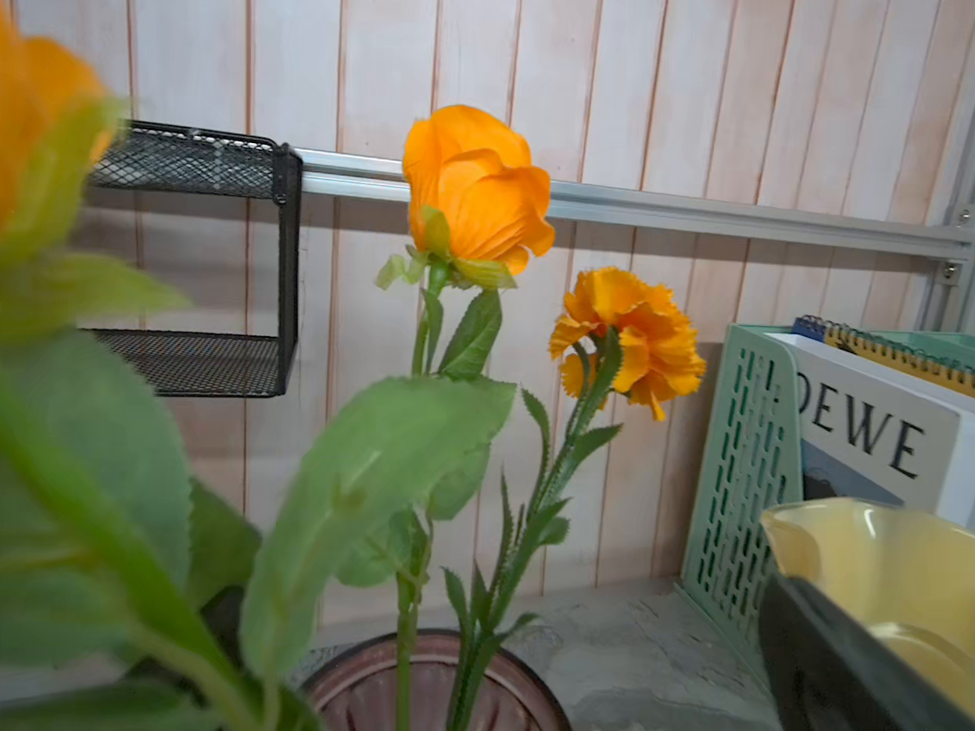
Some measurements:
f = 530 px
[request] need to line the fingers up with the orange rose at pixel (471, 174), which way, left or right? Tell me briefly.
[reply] Left, judging by the image.
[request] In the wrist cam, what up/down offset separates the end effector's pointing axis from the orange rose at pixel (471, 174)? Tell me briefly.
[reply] About 3.7 cm up.
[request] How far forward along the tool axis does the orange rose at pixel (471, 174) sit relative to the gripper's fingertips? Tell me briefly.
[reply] The orange rose at pixel (471, 174): 14.0 cm.
